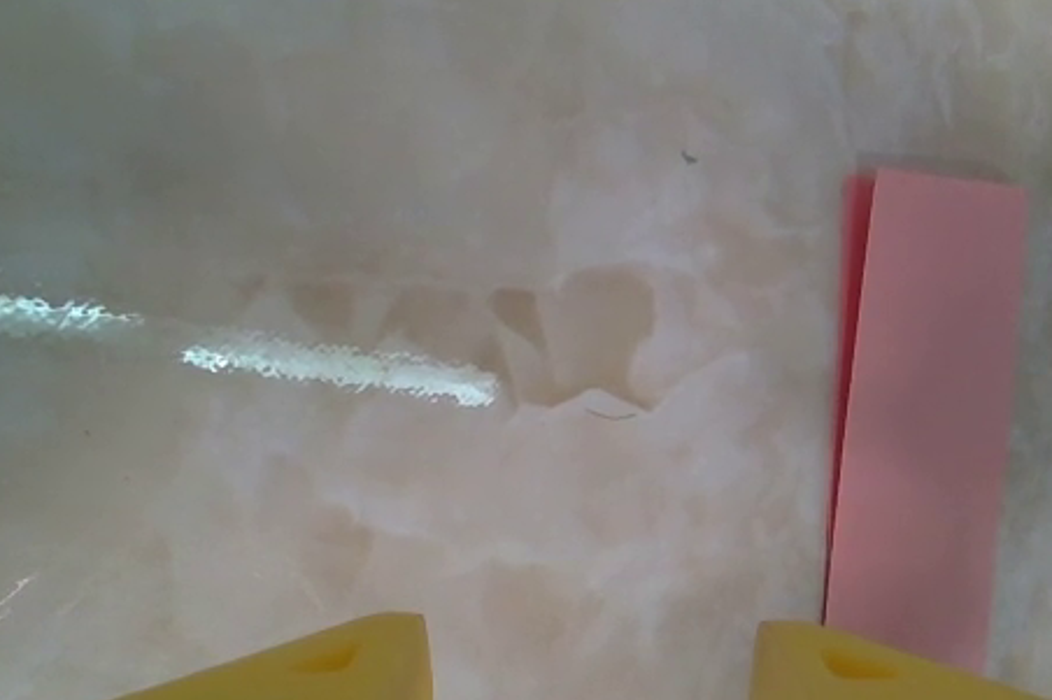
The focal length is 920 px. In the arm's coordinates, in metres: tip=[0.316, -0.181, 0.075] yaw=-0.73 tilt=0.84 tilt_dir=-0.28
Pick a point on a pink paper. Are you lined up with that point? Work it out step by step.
Pink paper: at (934, 282)
Where the gripper would land if lowered straight down: (300, 517)
Gap right in the picture ≈ 0.189 m
Gap up in the picture ≈ 0.027 m
Picture right, in the arm's axes = (cos(yaw), sin(yaw)) = (cos(-0.73), sin(-0.73)) = (0.745, -0.667)
Picture up, in the arm's axes = (-sin(yaw), cos(yaw)) = (0.667, 0.745)
Move = gap right * picture right + gap up * picture up = 0.189 * (0.745, -0.667) + 0.027 * (0.667, 0.745) = (0.159, -0.106) m
Goal = tip + move = (0.316, -0.181) + (0.159, -0.106) = (0.475, -0.287) m
Length of the move = sqrt(0.159^2 + (-0.106)^2) = 0.191 m
Lined up (within 0.02 m)? 0.191 >= 0.02, so no
